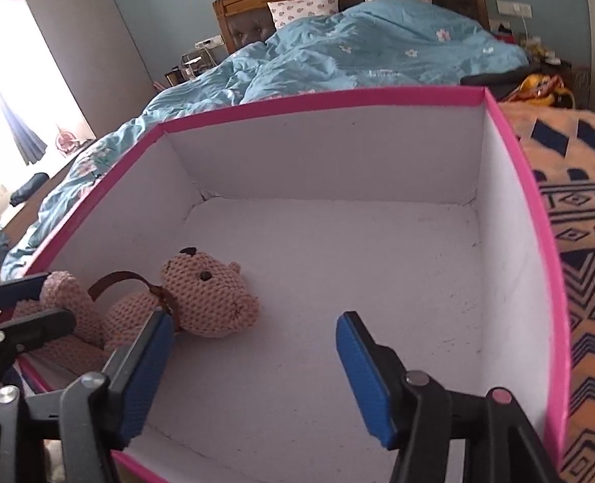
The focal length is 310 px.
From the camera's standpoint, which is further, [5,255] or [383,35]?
[5,255]

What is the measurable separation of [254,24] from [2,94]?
189.6 cm

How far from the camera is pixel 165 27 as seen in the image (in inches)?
77.16

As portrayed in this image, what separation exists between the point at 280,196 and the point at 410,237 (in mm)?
126

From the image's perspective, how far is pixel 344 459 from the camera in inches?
5.38

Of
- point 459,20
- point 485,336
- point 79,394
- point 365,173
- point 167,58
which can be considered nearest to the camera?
point 79,394

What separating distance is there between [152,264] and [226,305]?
5.26 inches

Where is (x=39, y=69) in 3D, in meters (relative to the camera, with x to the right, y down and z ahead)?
(-1.862, -1.310, 1.470)

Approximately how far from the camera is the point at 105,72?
1925mm

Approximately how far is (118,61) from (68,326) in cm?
279.5

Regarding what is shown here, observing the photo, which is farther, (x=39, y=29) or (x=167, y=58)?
(x=167, y=58)

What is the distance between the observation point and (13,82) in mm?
1329

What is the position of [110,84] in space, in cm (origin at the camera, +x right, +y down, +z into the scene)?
(-148.1, -130.6, 200.0)

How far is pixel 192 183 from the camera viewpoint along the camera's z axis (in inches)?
12.36

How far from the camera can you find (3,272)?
687 millimetres

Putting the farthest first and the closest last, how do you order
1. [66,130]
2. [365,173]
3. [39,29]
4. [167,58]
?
[167,58] > [66,130] > [39,29] > [365,173]

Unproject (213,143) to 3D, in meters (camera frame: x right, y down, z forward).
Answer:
(-0.072, -0.086, 0.261)

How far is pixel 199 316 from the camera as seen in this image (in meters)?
0.18

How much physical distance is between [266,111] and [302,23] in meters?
1.60

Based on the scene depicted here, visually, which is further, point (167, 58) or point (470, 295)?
point (167, 58)

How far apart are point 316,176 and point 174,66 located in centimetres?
265.8

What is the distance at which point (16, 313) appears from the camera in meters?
0.13

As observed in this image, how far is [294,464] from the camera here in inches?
5.51
